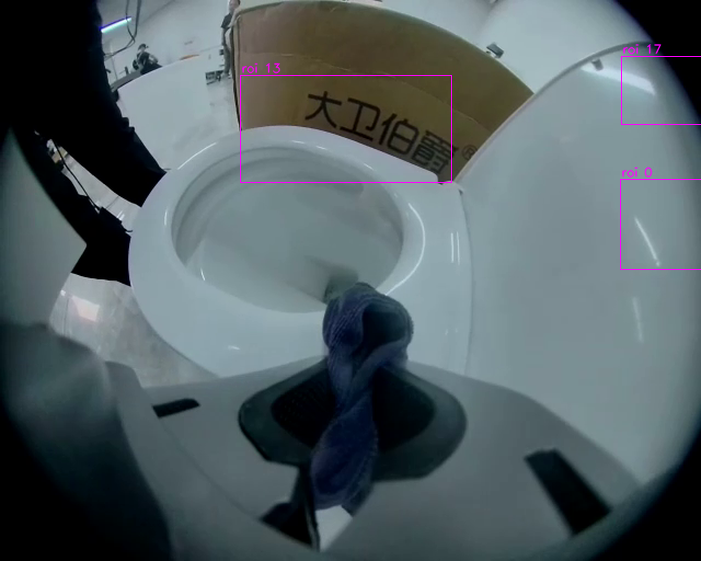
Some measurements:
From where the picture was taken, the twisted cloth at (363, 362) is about 3.6 inches away.
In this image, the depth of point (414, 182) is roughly 8.9 inches.
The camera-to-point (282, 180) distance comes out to 10.6 inches.
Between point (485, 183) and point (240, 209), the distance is 15.5 inches.
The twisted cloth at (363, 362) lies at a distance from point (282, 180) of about 12.5 inches.
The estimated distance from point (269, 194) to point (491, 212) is 13.8 inches.
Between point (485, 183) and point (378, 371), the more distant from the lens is point (485, 183).
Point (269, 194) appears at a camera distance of 10.8 inches.
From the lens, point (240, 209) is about 9.9 inches away.
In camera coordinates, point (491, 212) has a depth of 6.4 inches.
